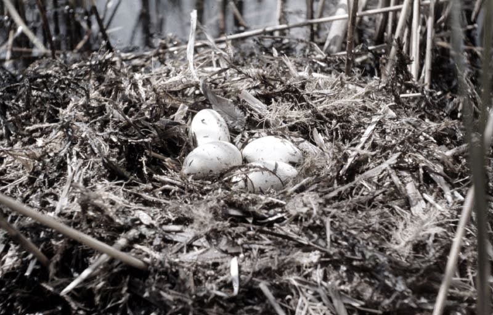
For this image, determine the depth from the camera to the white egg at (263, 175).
As far as I can tell, the white egg at (263, 175) is 119.1 cm from the camera.
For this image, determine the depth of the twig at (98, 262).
As far as I can tell, the twig at (98, 262) is 104.6 cm from the camera.
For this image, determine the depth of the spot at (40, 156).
As far as I can tell, the spot at (40, 156) is 121.5 cm from the camera.
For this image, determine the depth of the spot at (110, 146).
As far as I can tell, the spot at (110, 146) is 126.1 cm from the camera.
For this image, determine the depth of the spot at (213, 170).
As far as I can tell, the spot at (213, 170) is 120.7 cm from the camera.
